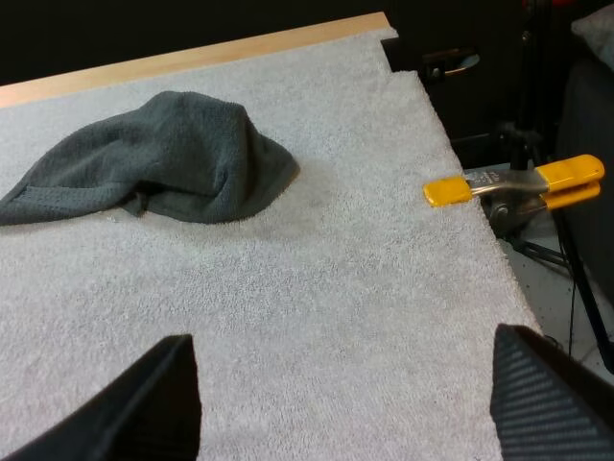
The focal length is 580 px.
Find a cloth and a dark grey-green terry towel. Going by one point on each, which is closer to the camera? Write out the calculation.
Cloth: pixel (342, 311), depth ≈ 38.8 cm
Dark grey-green terry towel: pixel (186, 157), depth ≈ 46.0 cm
Depths: 38.8 < 46.0
Answer: cloth
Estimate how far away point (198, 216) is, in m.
0.462
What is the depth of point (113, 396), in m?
0.086
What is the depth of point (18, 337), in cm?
40.1
